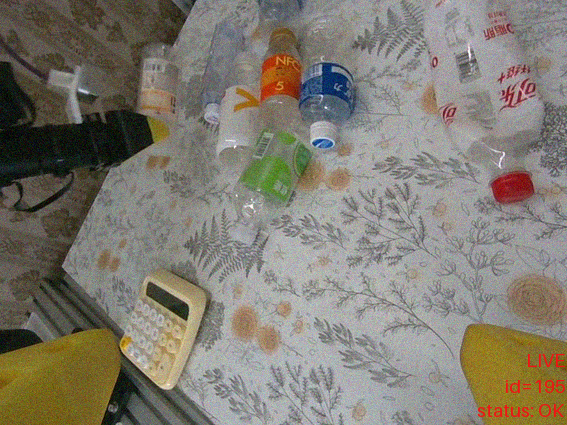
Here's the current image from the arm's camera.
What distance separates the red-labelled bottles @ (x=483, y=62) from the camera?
32.6 cm.
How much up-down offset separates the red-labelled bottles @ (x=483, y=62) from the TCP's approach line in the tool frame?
6.3 cm up.
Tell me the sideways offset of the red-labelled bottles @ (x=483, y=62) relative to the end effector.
18.9 cm to the right.
